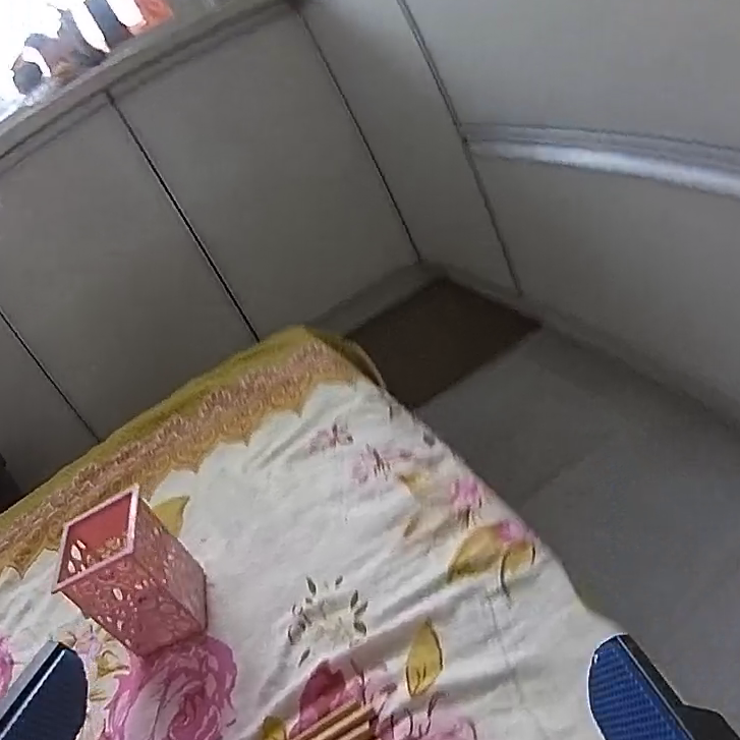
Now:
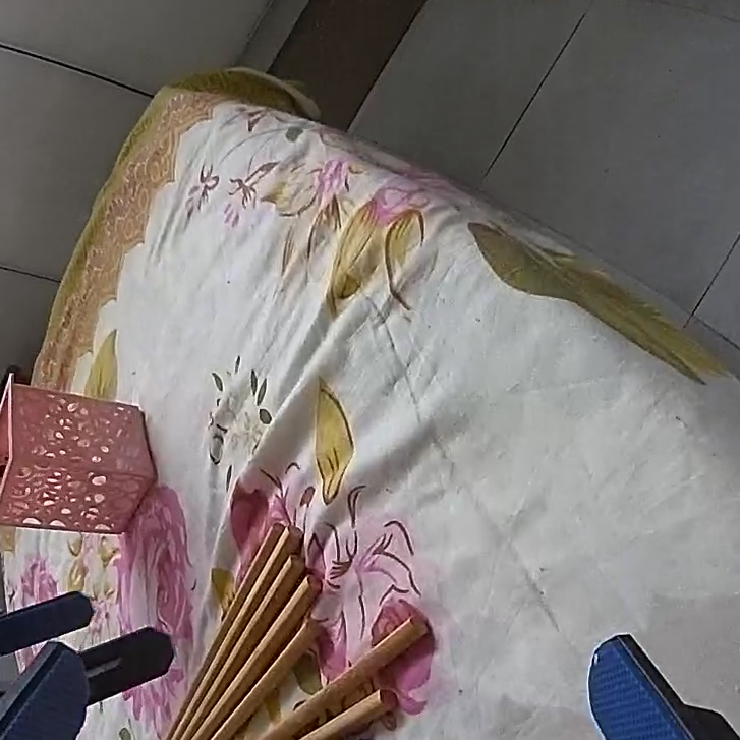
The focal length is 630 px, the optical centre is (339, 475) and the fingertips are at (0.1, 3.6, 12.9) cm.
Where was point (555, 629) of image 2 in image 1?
out of view
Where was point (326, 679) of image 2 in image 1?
out of view
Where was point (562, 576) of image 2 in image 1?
out of view
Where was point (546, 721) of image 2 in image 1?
out of view
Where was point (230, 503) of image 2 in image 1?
[307, 675]
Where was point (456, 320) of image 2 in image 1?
[545, 616]
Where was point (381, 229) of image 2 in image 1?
[501, 544]
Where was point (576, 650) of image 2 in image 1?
out of view
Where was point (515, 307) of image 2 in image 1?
[586, 621]
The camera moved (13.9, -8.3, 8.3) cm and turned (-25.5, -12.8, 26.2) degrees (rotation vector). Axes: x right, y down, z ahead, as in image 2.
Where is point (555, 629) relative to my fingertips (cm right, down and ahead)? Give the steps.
Match in image 1: out of view, so can't triangulate
Depth by eye ~ 16.8 cm
Right of the camera ~ 6.1 cm
Down from the camera ~ 4.4 cm
Offset = (right, down, depth) - fingertips = (6.1, 4.4, 16.8) - (0.1, 3.6, 12.9) = (6.0, 0.8, 3.9) cm
Between the fingers? no
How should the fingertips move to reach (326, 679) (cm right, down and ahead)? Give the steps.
Match in image 1: out of view, so can't triangulate
Depth by eye ~ 24.6 cm
Right of the camera ~ -0.6 cm
Down from the camera ~ 8.3 cm
Offset = (right, down, depth) - fingertips = (-0.6, 8.3, 24.6) - (0.1, 3.6, 12.9) = (-0.7, 4.7, 11.7) cm
Between the fingers? no
